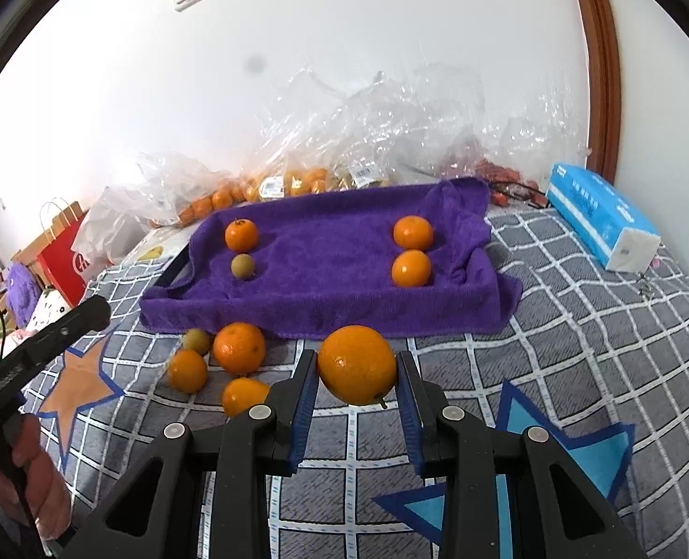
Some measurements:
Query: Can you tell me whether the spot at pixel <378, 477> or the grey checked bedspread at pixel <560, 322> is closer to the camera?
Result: spot at pixel <378, 477>
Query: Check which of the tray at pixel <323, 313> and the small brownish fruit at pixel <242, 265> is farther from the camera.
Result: small brownish fruit
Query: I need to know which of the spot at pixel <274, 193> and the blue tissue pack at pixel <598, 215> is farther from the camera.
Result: spot at pixel <274, 193>
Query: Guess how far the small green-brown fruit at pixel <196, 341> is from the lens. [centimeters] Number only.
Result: 21.6
